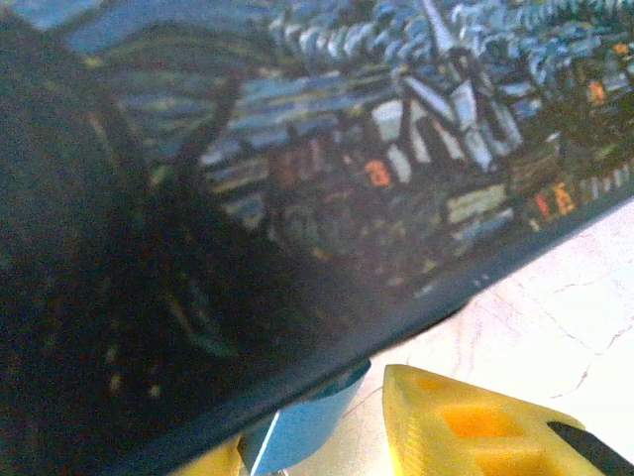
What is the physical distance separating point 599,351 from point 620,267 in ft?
0.122

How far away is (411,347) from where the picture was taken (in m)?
0.118

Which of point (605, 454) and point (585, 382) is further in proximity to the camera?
point (585, 382)

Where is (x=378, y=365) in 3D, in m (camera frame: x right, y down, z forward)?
(0.020, 0.037, 0.113)

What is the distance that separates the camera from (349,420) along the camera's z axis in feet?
0.352

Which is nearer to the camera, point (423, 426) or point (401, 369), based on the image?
point (423, 426)

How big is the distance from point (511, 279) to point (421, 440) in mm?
90

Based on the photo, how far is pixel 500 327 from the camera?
130 mm

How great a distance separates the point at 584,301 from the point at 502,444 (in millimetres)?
115

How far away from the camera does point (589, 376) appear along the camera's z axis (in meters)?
0.139

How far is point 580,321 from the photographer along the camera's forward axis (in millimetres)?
143

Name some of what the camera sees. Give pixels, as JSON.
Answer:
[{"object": "padlock", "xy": [302, 431]}]

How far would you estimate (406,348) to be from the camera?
0.384 feet

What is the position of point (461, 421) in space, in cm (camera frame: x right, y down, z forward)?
(2.7, 3.3, 7.1)

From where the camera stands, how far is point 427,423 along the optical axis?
0.210 feet

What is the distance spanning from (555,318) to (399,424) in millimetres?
93

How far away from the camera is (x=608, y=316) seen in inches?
5.82
